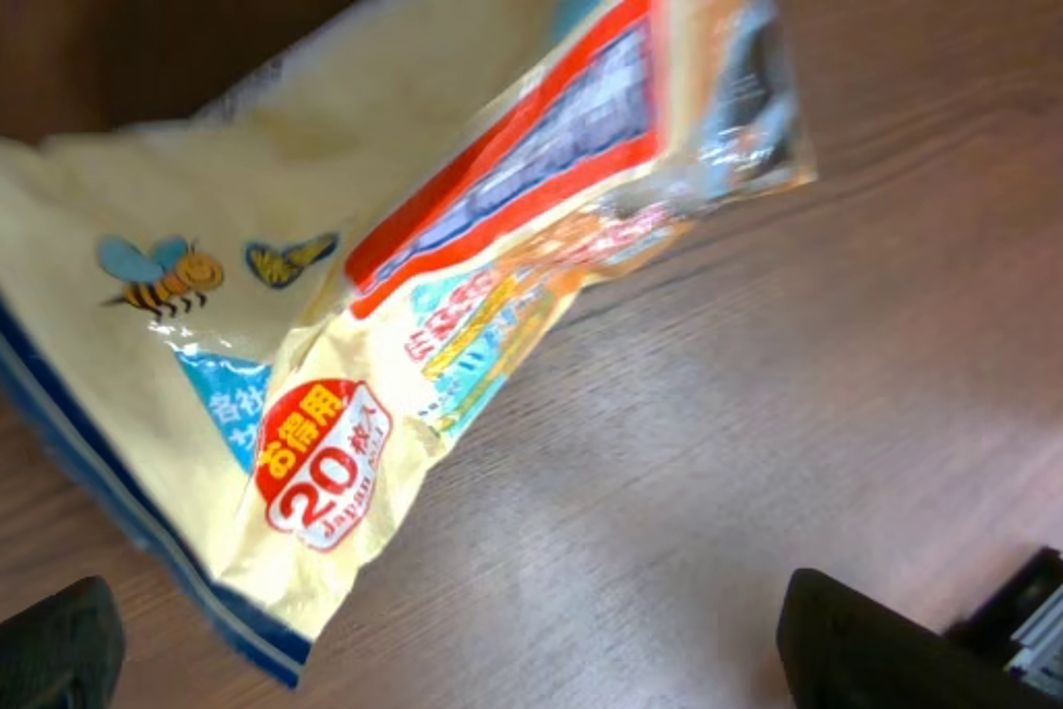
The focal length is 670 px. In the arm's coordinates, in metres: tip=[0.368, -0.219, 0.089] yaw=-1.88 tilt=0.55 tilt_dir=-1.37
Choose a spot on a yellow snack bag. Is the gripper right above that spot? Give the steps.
Yellow snack bag: at (257, 286)
Spot straight below the gripper: (337, 494)
Error right in the image ~ -0.015 m
Error up in the image ~ 0.044 m
Image right, in the arm's axes = (cos(yaw), sin(yaw)) = (cos(-1.88), sin(-1.88)) = (-0.304, -0.953)
Image up, in the arm's axes = (-sin(yaw), cos(yaw)) = (0.953, -0.304)
Move = error right * image right + error up * image up = -0.015 * (-0.304, -0.953) + 0.044 * (0.953, -0.304) = (0.046, 0.001) m
Goal = tip + move = (0.368, -0.219) + (0.046, 0.001) = (0.414, -0.218) m
Distance to move = sqrt(0.046**2 + 0.001**2) = 0.046 m
Lined up (within 0.02 m)? 0.046 >= 0.02, so no
